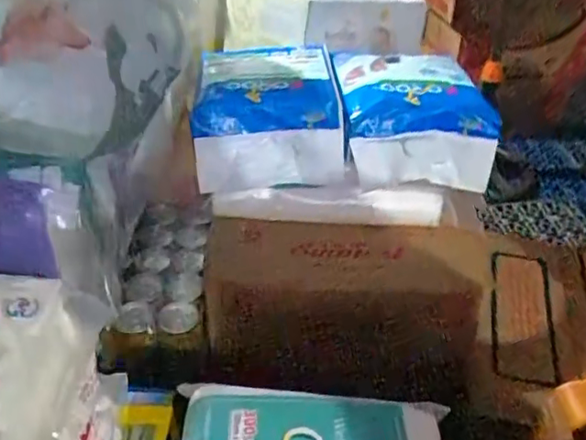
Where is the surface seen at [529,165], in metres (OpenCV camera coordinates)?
(0.666, -0.154, 1.658)

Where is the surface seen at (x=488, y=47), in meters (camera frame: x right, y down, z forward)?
(0.557, -0.494, 1.668)

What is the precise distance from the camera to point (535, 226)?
5.325 ft

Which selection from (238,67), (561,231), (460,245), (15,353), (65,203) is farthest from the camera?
(561,231)

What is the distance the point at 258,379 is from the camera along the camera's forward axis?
798mm

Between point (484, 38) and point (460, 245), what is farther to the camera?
point (484, 38)

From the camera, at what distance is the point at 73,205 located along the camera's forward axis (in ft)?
1.93

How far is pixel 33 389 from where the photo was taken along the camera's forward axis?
0.42m

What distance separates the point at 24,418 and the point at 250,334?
1.260 ft

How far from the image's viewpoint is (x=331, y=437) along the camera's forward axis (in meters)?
0.44

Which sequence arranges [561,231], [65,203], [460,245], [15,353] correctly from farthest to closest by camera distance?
[561,231]
[460,245]
[65,203]
[15,353]

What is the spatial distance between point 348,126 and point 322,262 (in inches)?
7.09

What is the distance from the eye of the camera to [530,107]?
1661 millimetres

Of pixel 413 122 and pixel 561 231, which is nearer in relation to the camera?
pixel 413 122

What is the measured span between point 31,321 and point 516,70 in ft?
5.27

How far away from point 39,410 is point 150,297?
32.9cm

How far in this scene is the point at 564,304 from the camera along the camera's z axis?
3.048 ft

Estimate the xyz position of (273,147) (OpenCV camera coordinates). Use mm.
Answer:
(-22, -84, 669)

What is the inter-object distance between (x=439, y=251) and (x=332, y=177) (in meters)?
0.20

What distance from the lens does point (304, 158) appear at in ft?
2.27

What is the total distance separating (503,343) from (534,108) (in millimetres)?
993

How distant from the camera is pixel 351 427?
0.45 m

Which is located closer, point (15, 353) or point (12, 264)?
point (15, 353)
